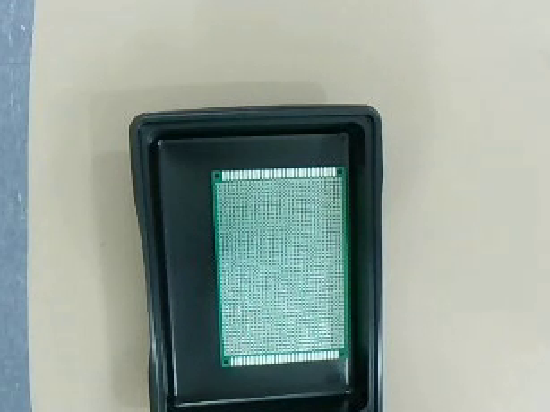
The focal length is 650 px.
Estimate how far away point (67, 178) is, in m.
0.370
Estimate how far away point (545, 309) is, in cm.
41.0
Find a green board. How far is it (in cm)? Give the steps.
Location: (280, 219)
Edge pixels: (278, 168), (287, 363)
Size in pixels = √((287 − 278)² + (363 − 168)²) = 195 px
True size ≈ 12.0 cm
Distance = focal length × true size ÷ size in pixels = 650 × 12.0 ÷ 195 = 40.0 cm
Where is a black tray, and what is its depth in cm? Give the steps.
Location: (205, 398)
Edge pixels: (147, 278), (379, 265)
Size in pixels = √((379 − 147)² + (278 − 265)²) = 232 px
True size ≈ 13.1 cm
Distance = focal length × true size ÷ size in pixels = 650 × 13.1 ÷ 232 = 36.7 cm
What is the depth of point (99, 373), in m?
0.394
